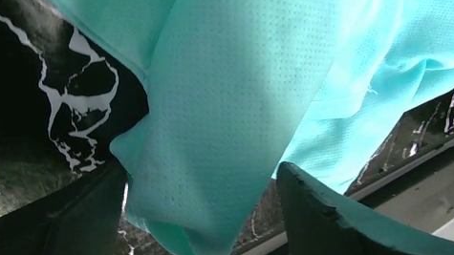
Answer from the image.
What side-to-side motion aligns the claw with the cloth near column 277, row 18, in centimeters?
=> Estimate: 2.1cm right.
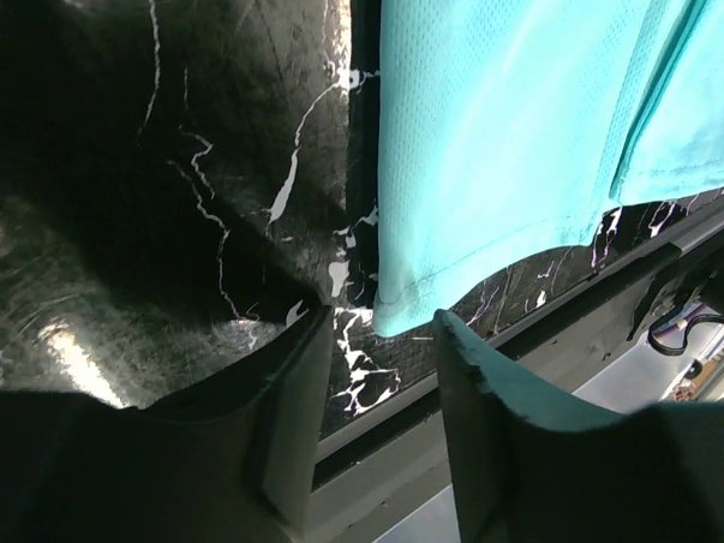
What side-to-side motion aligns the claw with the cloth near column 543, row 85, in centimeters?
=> Estimate: 4.8cm right.
